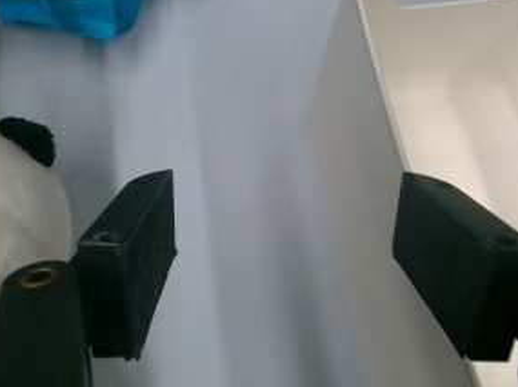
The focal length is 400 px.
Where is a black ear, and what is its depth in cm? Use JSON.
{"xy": [24, 131], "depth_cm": 21.6}
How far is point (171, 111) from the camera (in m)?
0.30
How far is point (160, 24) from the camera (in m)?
0.32
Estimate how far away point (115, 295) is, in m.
0.07
